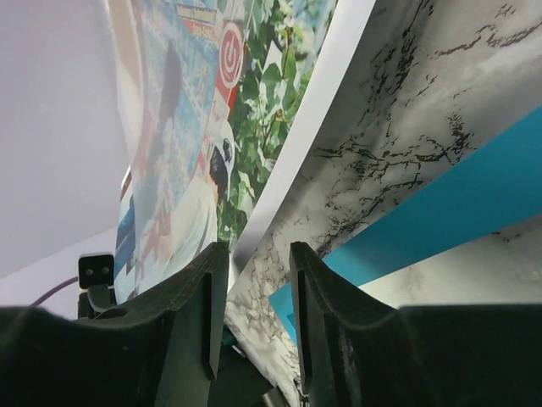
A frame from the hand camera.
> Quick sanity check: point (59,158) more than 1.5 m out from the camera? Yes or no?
no
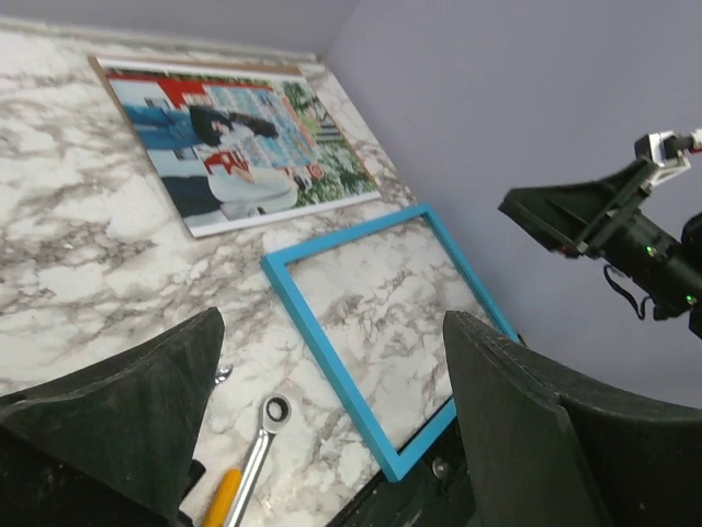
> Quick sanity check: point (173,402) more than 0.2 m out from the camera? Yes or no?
no
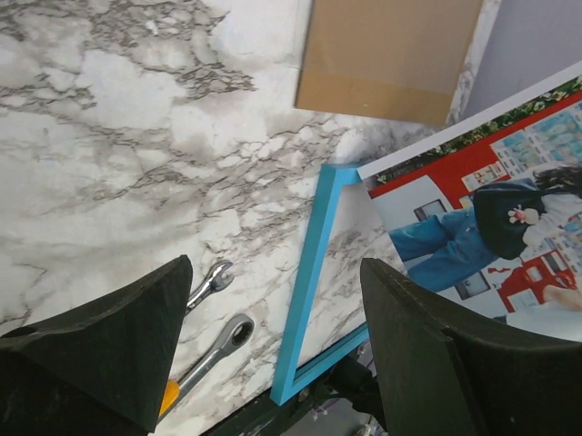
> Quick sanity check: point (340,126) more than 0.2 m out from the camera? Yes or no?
yes
